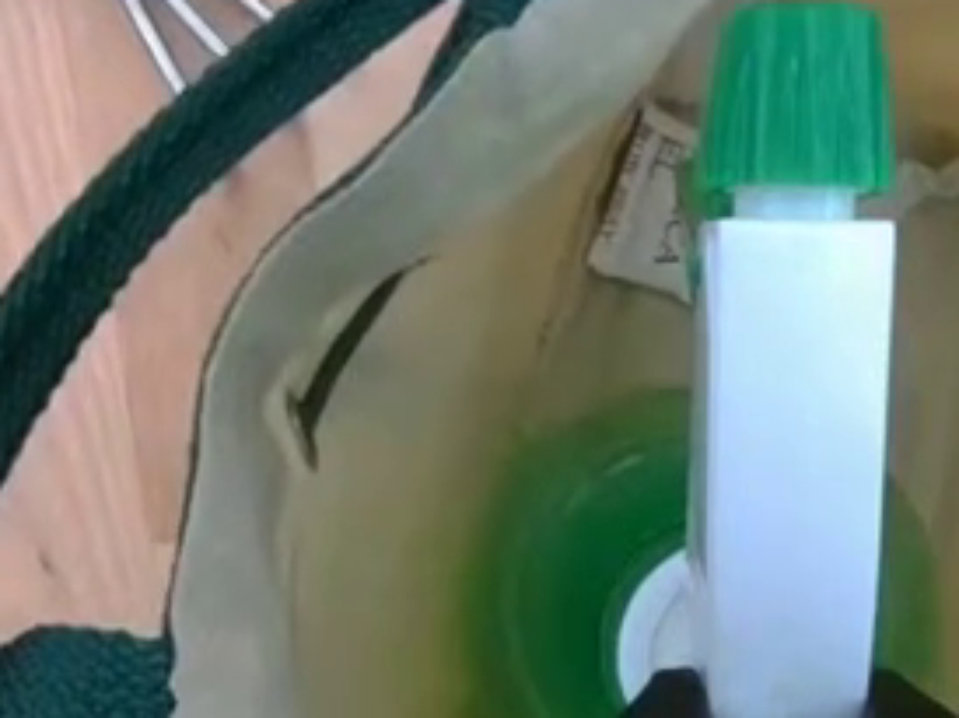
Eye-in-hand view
Give the 3D distance separating the green nozzle at <785, 61> and the green-and-white spray bottle at <785, 411>. Tell me briefly.
It comes to 2.6 centimeters.

How wide is the green nozzle at <785, 61> where the fingers would close on it? Tell me briefly.
Something like 1.4 centimeters.

